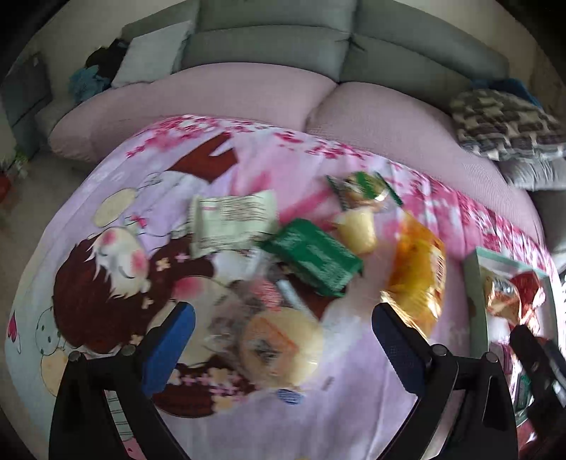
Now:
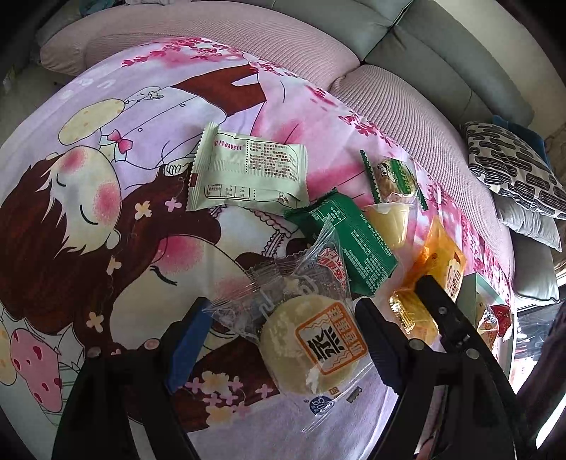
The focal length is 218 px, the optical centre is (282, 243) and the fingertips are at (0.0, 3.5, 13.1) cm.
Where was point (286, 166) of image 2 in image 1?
[254, 211]
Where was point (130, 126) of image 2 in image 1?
[143, 208]
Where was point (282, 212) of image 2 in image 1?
[258, 246]
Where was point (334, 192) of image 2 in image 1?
[296, 219]
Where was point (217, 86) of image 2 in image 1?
[199, 161]
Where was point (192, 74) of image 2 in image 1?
[180, 155]
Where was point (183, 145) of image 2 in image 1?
[182, 215]
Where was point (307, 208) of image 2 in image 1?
[272, 238]
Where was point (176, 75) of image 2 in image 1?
[169, 159]
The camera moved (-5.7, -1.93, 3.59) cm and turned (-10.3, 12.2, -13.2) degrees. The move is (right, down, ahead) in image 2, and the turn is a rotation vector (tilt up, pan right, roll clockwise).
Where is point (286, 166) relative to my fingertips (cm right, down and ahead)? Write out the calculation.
Match in image 1: (254, 211)
Lens distortion: small
Without the rotation = (254, 211) rotated by (10.3, -12.2, 13.2) degrees = (216, 155)
Disparity in x = 216 - 286 = -70 px
Pixels from centre = 216 - 282 = -66 px
Depth = (focal length * move right - pixels from centre * move ahead) / disparity = (218 * (-5.7) - (-66) * 3.59) / (-70) = (-1242.6 - (-236.94)) / (-70) = -1005.66 / (-70) = 14.4 cm
Right of the camera: about 0.3 cm
Down from the camera: about -5.3 cm
Offset = (right, down, depth) - fingertips = (0.3, -5.3, 14.4) - (0.0, 3.5, 13.1) = (0.3, -8.8, 1.3) cm
Between the fingers? no
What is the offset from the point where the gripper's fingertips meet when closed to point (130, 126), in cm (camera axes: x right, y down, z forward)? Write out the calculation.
Match in image 1: (143, 208)
Lens distortion: too large to triangulate
Estimated depth: about 11.8 cm
Right of the camera: about -11.6 cm
Down from the camera: about -9.0 cm
Offset = (right, down, depth) - fingertips = (-11.6, -9.0, 11.8) - (0.0, 3.5, 13.1) = (-11.6, -12.5, -1.3) cm
Between the fingers? no
